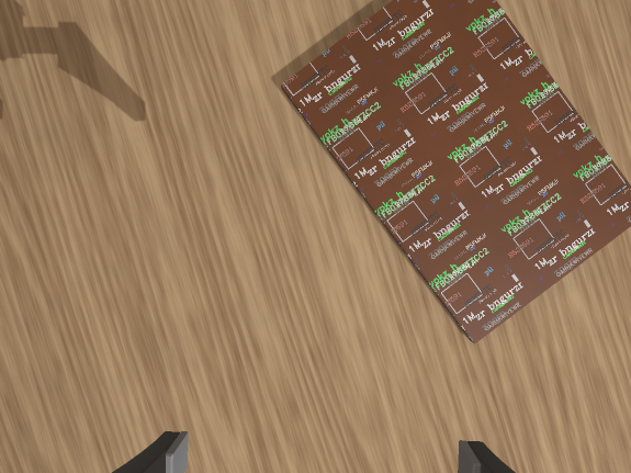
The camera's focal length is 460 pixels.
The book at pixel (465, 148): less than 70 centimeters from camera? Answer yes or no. Yes.
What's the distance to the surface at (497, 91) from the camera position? 35.2 centimeters.
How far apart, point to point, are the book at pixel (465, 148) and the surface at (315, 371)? 21.1 centimeters.
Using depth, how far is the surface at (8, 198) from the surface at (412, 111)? 32.2 centimeters.
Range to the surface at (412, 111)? 35.3 centimeters.
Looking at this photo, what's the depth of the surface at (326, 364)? 37.0 centimeters.
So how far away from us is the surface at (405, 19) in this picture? 35.1 centimeters.
